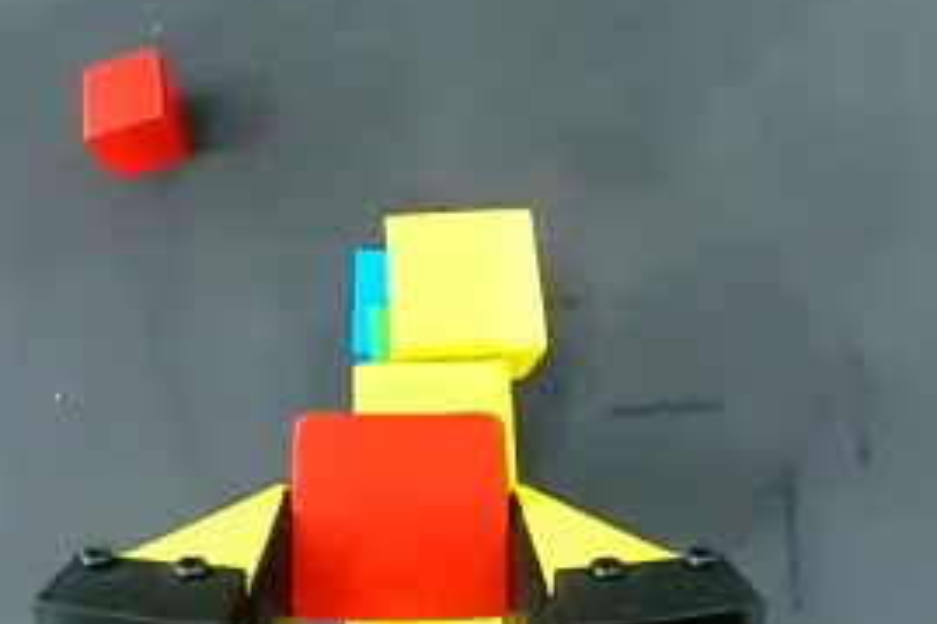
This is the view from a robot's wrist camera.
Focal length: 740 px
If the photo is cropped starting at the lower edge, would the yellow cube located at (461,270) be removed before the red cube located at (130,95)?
yes
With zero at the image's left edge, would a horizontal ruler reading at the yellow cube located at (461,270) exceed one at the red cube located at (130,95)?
yes
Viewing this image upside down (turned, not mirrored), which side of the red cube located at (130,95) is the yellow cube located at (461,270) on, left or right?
left
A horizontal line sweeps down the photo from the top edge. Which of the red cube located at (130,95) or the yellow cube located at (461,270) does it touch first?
the red cube
